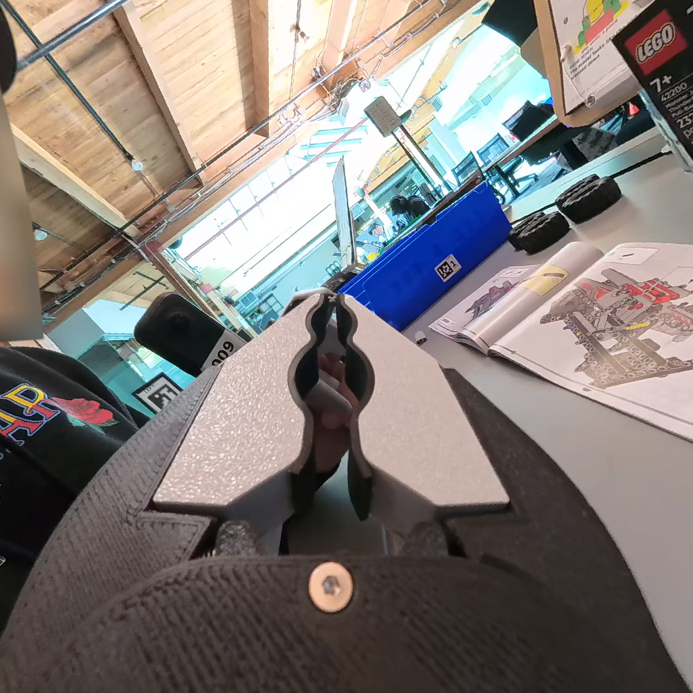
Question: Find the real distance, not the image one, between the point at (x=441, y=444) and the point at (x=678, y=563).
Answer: 104 mm

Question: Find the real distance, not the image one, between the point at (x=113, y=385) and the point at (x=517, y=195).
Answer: 5939 mm

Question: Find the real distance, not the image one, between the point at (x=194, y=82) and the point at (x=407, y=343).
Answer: 4801 mm

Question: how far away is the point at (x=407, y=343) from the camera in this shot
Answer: 105 mm

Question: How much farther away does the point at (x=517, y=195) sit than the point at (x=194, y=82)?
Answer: 1193 mm

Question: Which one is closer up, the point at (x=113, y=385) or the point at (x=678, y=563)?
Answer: The point at (x=678, y=563)

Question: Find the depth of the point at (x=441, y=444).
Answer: 76 mm

